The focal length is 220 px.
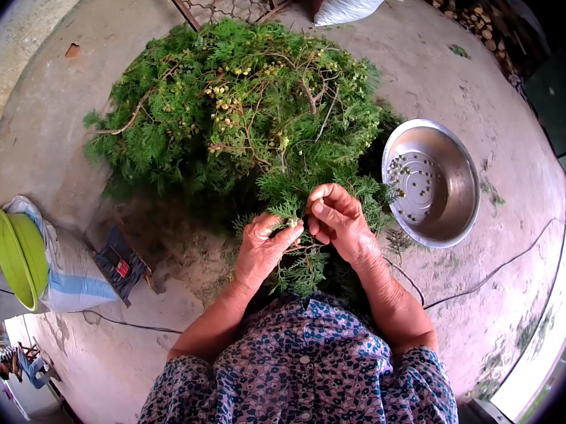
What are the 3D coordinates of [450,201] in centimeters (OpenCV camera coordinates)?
(68.6, -4.0, 69.1)

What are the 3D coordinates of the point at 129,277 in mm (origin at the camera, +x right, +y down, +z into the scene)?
(-527, 231, 587)

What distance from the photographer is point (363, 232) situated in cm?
28.1

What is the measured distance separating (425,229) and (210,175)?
822 millimetres

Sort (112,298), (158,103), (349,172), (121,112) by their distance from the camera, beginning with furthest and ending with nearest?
(112,298), (121,112), (158,103), (349,172)

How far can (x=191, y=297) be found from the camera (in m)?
0.820

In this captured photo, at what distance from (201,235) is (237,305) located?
23.71 inches

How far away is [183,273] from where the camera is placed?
0.827 metres

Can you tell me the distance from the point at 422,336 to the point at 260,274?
0.279m

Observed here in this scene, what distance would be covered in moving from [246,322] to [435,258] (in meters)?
0.807

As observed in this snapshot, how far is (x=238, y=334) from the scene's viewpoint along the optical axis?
309 mm

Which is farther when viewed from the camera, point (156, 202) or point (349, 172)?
point (156, 202)

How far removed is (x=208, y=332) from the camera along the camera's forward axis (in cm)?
28.3

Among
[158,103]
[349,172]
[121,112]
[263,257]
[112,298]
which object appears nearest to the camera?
[263,257]

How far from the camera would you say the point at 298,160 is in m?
0.682

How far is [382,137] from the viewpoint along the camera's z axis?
27.21 inches

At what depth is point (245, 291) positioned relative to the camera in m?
0.296

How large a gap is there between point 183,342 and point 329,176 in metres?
0.389

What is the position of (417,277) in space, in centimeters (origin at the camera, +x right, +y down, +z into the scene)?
(54.6, 26.1, 72.8)

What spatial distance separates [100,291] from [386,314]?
115.2 centimetres

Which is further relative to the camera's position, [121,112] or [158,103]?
[121,112]

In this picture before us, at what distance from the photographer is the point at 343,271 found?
343 millimetres

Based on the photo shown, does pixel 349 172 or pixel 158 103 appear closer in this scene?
pixel 349 172
